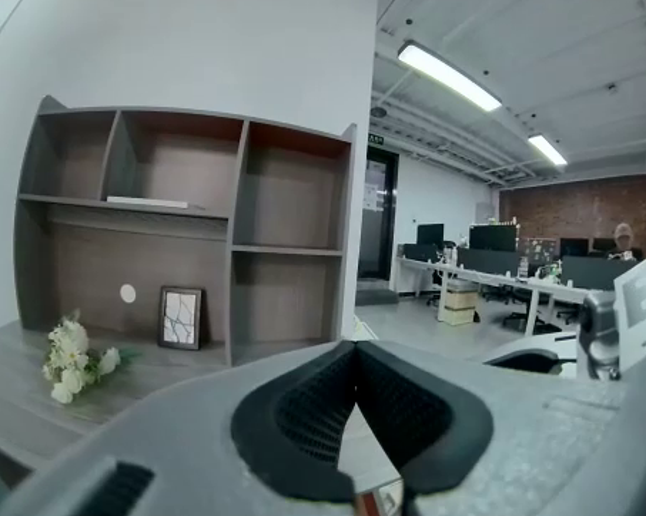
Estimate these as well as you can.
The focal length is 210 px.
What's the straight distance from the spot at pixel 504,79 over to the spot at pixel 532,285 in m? Around 2.20 metres.
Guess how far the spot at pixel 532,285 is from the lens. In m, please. Around 1.38 metres.
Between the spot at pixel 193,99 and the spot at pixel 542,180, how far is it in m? Around 5.75 metres.
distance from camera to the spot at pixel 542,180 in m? Around 3.00 metres.
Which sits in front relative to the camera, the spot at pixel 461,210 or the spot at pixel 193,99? The spot at pixel 193,99.
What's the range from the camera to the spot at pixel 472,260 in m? Around 2.11 metres.
